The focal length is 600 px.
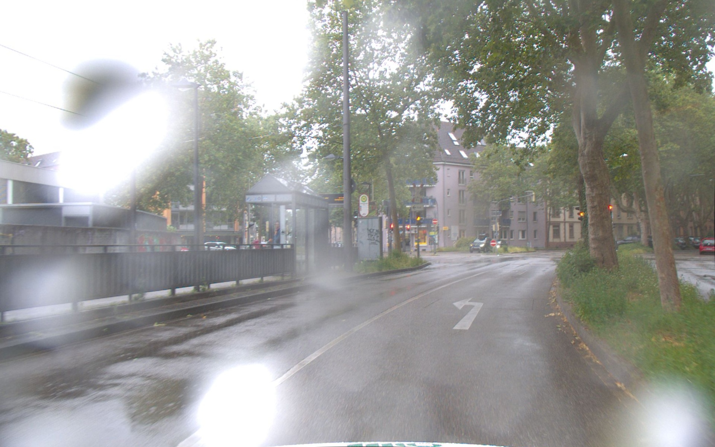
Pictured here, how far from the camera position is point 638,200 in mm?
61179

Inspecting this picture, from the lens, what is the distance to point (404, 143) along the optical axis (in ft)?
106

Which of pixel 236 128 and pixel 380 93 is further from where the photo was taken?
pixel 236 128

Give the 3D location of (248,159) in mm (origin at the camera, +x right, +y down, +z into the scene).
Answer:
(-9301, -4640, 48554)

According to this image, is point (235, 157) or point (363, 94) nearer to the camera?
point (363, 94)

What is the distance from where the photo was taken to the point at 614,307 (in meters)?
8.75

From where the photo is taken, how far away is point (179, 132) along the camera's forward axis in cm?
4725

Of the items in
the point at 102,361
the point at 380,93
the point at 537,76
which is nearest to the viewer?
the point at 102,361

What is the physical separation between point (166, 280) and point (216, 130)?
3775cm

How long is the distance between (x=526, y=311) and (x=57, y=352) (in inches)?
294

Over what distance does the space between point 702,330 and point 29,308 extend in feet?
30.4

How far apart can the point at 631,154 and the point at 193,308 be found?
28015 mm

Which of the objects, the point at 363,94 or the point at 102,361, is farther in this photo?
the point at 363,94

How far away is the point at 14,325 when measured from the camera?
26.3 feet

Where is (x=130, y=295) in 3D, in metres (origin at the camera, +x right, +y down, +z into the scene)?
(-4.20, 1.30, 10.86)

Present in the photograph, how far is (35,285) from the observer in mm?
8610

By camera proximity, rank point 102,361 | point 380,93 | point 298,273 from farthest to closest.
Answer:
1. point 380,93
2. point 298,273
3. point 102,361

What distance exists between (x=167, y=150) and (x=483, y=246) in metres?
37.2

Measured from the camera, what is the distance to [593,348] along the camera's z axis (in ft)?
23.5

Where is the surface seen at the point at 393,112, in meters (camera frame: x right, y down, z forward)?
(1.74, -5.92, 34.85)

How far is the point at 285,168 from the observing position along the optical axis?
78.9m

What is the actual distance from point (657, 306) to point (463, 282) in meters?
11.3

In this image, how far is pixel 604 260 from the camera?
611 inches
